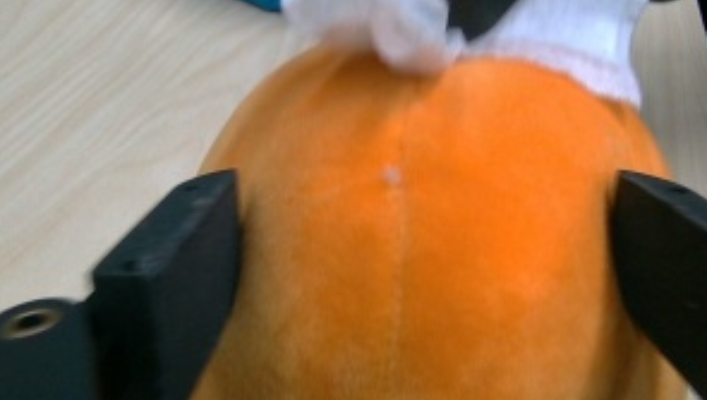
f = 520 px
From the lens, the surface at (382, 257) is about 3.0 inches away.
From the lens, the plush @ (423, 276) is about 2.9 inches away.
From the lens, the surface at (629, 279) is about 3.3 inches away.
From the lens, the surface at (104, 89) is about 9.4 inches away.
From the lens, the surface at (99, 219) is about 7.7 inches away.
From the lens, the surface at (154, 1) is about 11.3 inches away.
